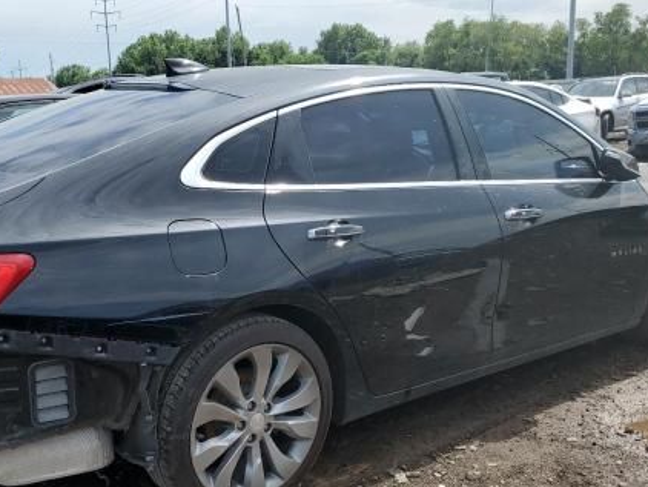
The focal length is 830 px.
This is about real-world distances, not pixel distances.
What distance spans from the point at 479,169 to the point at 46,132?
1970 millimetres

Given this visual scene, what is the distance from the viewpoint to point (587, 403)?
4.39 metres

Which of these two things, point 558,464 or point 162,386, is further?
point 558,464

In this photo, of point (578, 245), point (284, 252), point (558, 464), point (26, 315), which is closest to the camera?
point (26, 315)

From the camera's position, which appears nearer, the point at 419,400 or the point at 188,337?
the point at 188,337

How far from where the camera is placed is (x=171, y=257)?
2.83 meters

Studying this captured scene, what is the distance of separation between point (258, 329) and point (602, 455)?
178 cm

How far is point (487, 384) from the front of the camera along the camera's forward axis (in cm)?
462

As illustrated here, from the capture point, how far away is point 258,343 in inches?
119

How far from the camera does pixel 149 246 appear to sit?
280 centimetres

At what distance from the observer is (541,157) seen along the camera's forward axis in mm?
4381

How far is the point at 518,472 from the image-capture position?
11.9 ft

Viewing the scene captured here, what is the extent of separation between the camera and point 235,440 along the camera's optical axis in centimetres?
307

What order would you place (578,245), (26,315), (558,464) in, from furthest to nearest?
(578,245) → (558,464) → (26,315)

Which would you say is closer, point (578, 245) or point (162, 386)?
point (162, 386)

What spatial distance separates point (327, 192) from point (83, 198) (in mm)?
1008

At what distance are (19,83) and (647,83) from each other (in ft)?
148

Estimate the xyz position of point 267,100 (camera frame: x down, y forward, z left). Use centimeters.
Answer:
(-57, 338, 23)

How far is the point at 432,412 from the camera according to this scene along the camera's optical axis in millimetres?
4254

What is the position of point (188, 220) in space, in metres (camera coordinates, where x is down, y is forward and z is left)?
(-0.08, 2.93, 0.48)

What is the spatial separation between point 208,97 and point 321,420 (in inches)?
55.1

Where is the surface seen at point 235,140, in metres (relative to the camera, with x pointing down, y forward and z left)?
(-0.39, 3.20, 0.34)

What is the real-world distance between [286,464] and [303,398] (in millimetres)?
270
